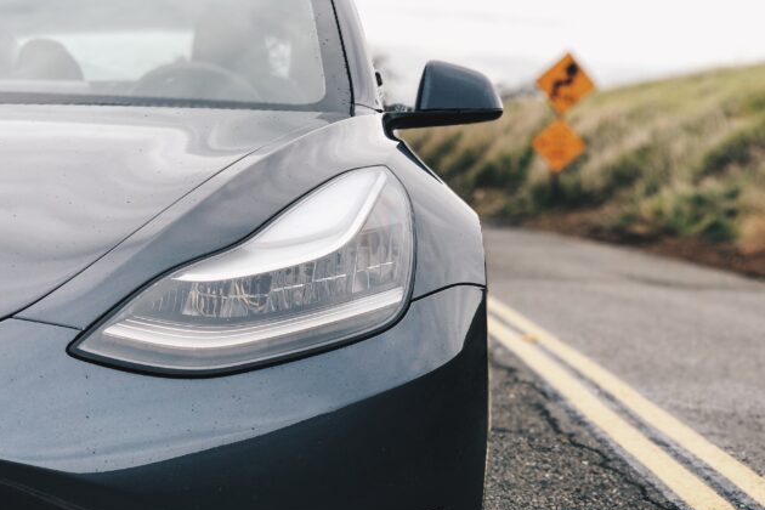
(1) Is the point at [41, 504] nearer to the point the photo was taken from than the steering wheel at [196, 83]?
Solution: yep
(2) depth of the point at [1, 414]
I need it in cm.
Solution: about 324.9 centimeters
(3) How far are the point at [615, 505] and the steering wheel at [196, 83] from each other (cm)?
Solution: about 191.8 centimeters
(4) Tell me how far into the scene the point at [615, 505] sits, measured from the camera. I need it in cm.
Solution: about 504.0 centimeters
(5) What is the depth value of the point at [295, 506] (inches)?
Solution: about 130.8 inches
